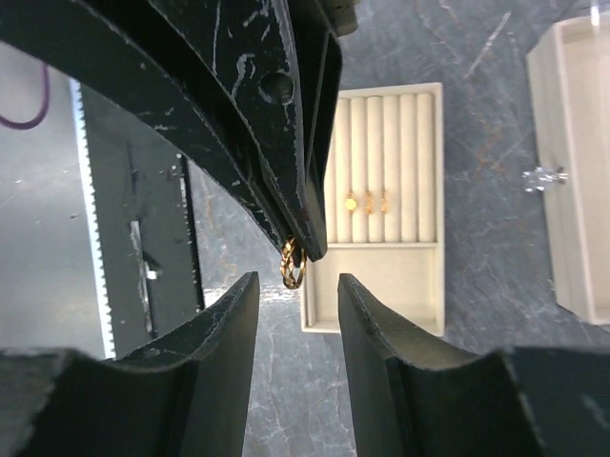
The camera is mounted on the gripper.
If the centre marker had to be moved to sit on the crystal knob, should the marker go right or left?

right

If a pan meant to centre the beige box @ (568, 66) went the wrong way, which edge of the view would the beige box @ (568, 66) drift toward, right or left?

right

Do you agree or disagree: the gripper isn't to the left of the crystal knob in the wrist camera image.

disagree

Seen through the front of a slide of this image, which side holds the beige box @ (568, 66), left or right?

right

